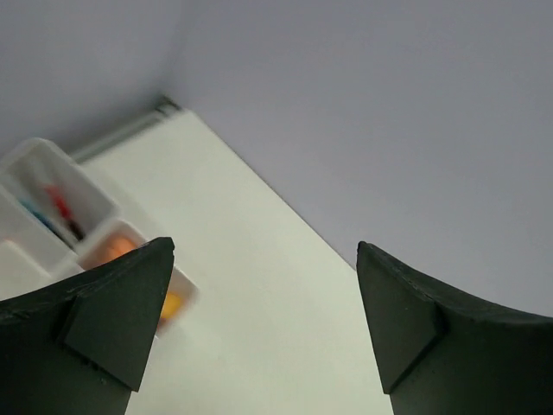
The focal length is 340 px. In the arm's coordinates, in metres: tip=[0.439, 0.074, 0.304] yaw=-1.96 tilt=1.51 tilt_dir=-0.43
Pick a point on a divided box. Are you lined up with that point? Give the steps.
Divided box: pixel (39, 151)
Spot straight below the gripper: (125, 362)
Offset right in the picture ≈ -0.130 m
Offset up in the picture ≈ 0.133 m
Picture right, in the arm's axes = (cos(yaw), sin(yaw)) = (cos(-1.96), sin(-1.96)) = (-0.379, -0.925)
Picture up, in the arm's axes = (-sin(yaw), cos(yaw)) = (0.925, -0.379)
Move = offset right * picture right + offset up * picture up = -0.130 * (-0.379, -0.925) + 0.133 * (0.925, -0.379) = (0.172, 0.070) m
Goal = tip + move = (0.439, 0.074) + (0.172, 0.070) = (0.611, 0.144) m
Length of the move = sqrt(0.172^2 + 0.070^2) = 0.186 m
Lined up (within 0.02 m)? 0.186 >= 0.02, so no
